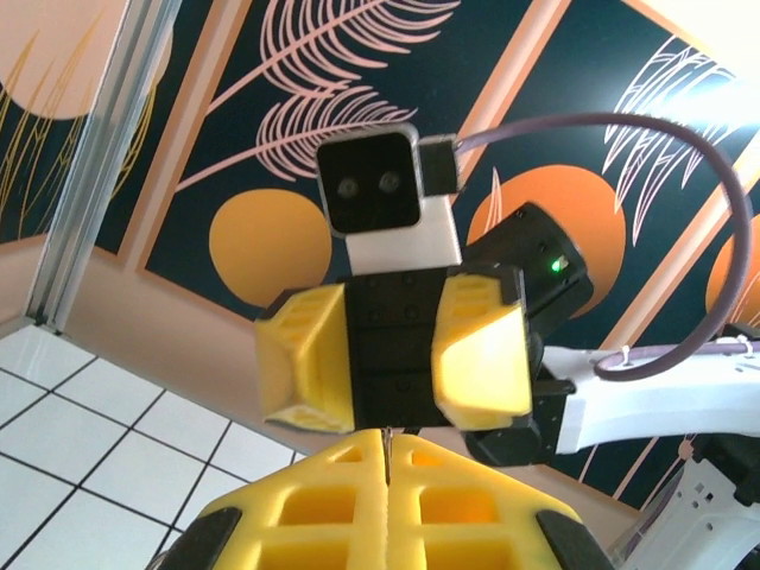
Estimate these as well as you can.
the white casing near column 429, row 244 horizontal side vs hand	right
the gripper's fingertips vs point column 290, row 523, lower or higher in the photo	higher
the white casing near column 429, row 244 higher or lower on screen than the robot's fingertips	higher
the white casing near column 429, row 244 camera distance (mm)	205
